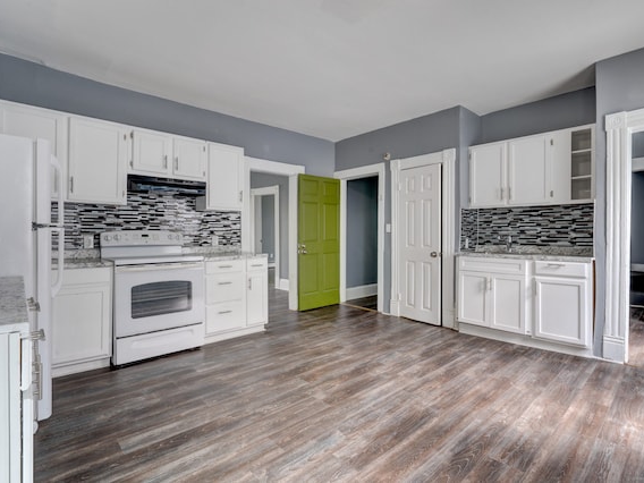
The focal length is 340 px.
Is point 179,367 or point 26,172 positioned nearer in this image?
point 26,172

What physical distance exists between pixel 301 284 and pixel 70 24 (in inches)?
146

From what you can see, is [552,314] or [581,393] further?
[552,314]

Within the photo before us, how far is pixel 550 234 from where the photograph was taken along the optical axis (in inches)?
152

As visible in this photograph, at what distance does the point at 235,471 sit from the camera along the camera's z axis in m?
1.71

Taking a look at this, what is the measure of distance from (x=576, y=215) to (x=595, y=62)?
4.90 ft

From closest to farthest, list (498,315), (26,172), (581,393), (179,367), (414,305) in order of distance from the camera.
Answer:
1. (26,172)
2. (581,393)
3. (179,367)
4. (498,315)
5. (414,305)

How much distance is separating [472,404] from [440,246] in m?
2.28

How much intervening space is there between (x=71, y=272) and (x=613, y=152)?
4.76m

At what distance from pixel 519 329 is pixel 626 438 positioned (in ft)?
5.28

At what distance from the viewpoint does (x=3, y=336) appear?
33.3 inches

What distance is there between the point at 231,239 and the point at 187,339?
146cm

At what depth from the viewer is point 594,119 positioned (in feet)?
11.8

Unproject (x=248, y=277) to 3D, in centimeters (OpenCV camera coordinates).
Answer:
(-84, 41, 397)

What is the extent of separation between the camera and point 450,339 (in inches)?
149

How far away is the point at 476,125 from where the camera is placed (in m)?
4.45

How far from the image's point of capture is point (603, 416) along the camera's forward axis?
220 cm

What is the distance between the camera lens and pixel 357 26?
2.56 m

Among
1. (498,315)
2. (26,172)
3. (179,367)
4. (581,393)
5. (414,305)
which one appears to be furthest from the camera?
(414,305)

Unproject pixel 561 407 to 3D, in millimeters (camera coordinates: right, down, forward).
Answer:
(1631, 1129, 2320)

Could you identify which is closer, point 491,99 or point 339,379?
point 339,379

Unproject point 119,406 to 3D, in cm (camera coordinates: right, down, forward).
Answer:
(-137, 112, 233)

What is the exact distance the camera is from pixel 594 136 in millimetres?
3273
